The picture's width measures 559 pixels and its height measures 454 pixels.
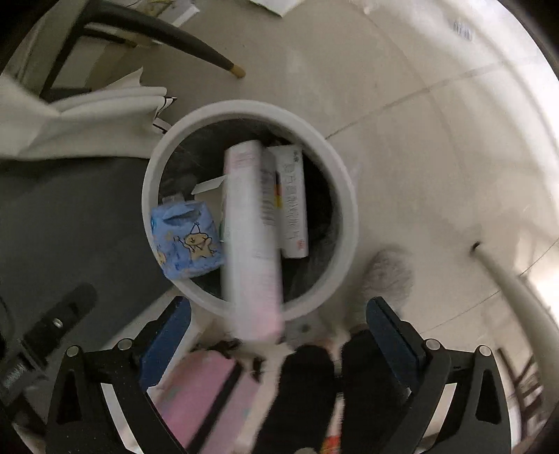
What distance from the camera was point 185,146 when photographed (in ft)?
0.64

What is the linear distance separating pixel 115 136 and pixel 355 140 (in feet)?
1.45

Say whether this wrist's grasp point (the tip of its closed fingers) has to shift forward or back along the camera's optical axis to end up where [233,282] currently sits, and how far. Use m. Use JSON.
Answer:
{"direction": "forward", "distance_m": 0.078}

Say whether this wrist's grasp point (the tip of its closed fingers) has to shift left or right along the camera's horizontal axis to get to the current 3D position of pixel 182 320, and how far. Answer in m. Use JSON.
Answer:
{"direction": "left", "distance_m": 0.050}

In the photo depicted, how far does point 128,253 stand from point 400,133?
564 mm

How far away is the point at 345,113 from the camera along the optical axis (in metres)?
0.33

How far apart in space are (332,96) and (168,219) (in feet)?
1.13

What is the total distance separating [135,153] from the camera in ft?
1.17

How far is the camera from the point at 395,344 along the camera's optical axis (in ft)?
0.24

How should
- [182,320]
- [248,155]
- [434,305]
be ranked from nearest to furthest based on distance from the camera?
[182,320]
[248,155]
[434,305]

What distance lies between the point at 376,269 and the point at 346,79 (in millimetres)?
378

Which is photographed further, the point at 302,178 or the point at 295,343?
the point at 295,343

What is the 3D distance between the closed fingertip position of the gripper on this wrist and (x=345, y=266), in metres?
0.08

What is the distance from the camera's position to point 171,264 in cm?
22.1

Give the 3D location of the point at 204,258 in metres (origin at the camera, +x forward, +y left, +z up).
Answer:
(0.222, 0.079, -0.022)

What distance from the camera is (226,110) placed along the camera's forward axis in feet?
0.51

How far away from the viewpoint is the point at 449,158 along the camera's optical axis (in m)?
0.30

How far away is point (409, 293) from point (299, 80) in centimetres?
47.1

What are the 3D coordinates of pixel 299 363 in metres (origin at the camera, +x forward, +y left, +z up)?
(0.404, -0.046, -0.268)

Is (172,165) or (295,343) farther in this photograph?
(295,343)

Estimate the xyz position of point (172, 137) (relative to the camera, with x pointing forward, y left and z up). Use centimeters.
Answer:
(17.1, 10.0, 9.5)

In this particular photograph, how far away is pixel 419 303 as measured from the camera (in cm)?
41.7

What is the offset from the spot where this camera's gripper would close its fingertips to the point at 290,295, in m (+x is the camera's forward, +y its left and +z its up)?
(0.113, -0.013, -0.030)

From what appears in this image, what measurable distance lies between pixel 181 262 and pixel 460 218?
1.659 ft

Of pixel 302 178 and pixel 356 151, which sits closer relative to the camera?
pixel 302 178

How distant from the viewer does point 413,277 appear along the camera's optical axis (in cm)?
39.8

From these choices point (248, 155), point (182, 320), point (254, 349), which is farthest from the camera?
point (254, 349)
